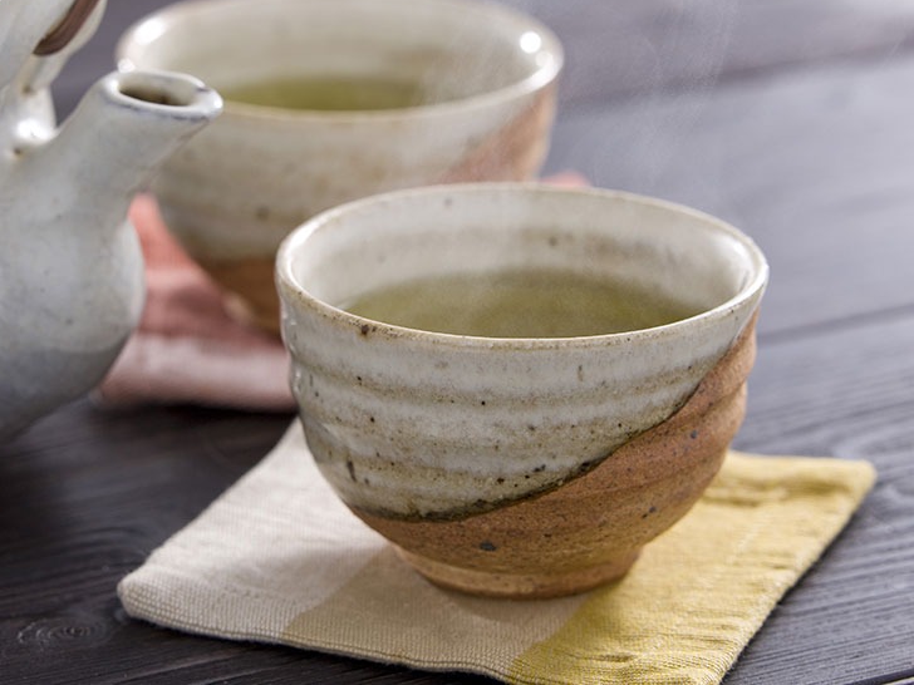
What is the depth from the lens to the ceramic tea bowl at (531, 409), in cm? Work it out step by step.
Opposite edges: (275, 280), (769, 280)
Real size across the view ~ 9.9 cm
Size in pixels = 769 - 275 = 494 px
Focal length ~ 4060 px
Distance = focal length * real size / size in pixels = 4060 * 9.9 / 494 = 81.4 cm
